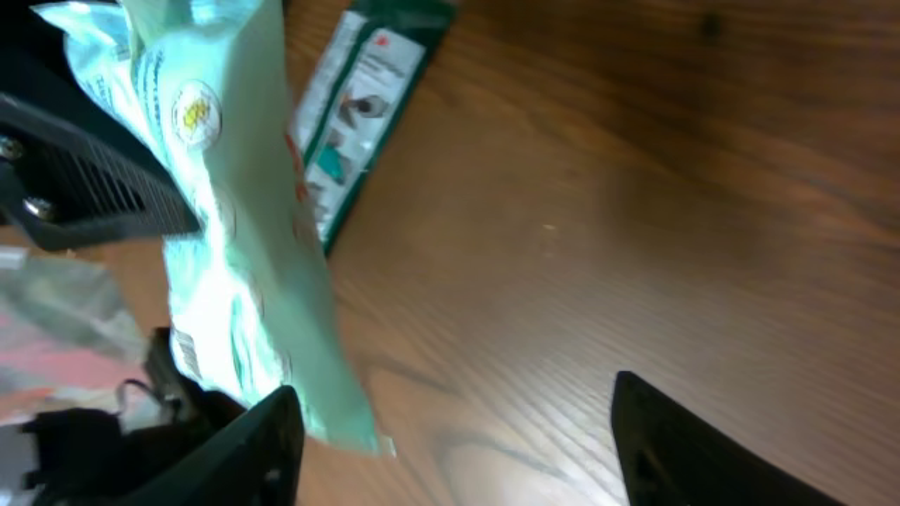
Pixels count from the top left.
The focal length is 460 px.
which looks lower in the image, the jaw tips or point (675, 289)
The jaw tips.
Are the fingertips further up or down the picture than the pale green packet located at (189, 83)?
Down.
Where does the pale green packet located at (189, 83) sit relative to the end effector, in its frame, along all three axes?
Left 5.9cm / up 6.3cm / forward 3.8cm.
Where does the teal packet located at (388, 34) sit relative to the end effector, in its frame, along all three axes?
Left 5.1cm / up 7.8cm / forward 35.5cm.
